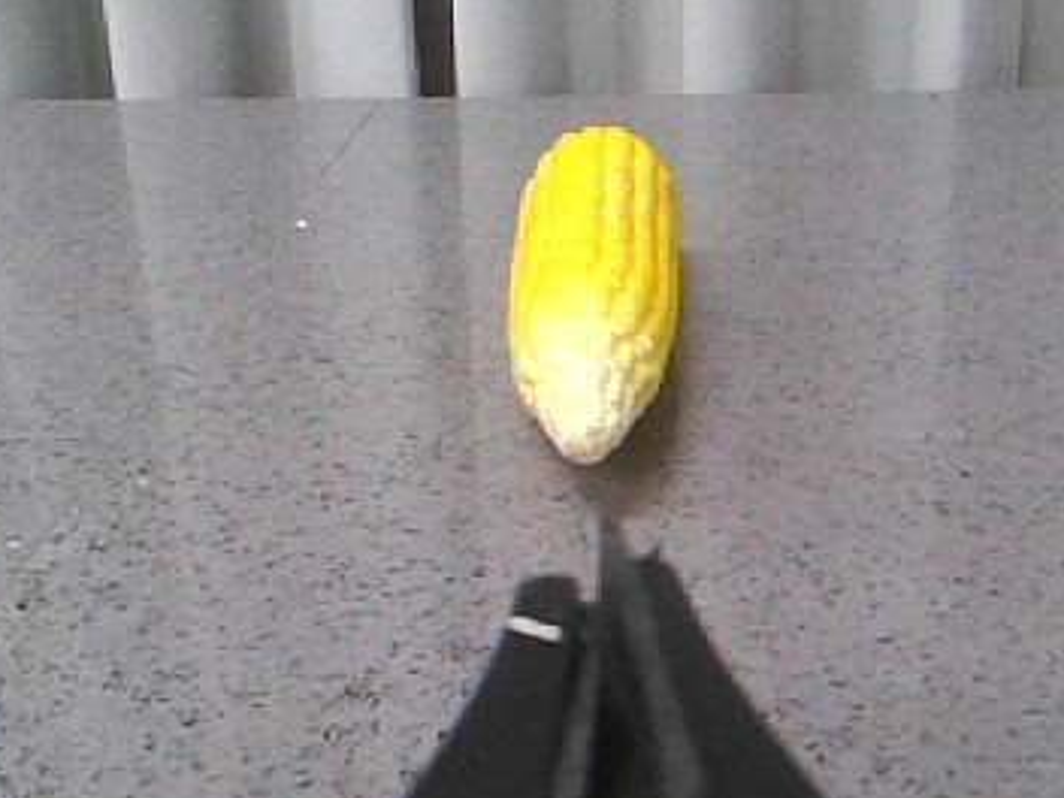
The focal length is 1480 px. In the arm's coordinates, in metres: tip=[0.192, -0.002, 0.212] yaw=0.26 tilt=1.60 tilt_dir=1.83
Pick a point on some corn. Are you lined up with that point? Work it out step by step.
Corn: pixel (596, 252)
Spot straight below the gripper: below the image
Error right in the image ≈ -0.005 m
Error up in the image ≈ 0.270 m
Image right, in the arm's axes = (cos(yaw), sin(yaw)) = (cos(0.26), sin(0.26)) = (0.966, 0.257)
Image up, in the arm's axes = (-sin(yaw), cos(yaw)) = (-0.257, 0.966)
Move = error right · image right + error up · image up = -0.005 · (0.966, 0.257) + 0.270 · (-0.257, 0.966) = (-0.074, 0.260) m
Goal = tip + move = (0.192, -0.002) + (-0.074, 0.260) = (0.118, 0.258) m
Length of the move = √((-0.074)² + 0.260²) = 0.270 m
Lined up (within 0.02 m)? 0.270 ≥ 0.02, so no
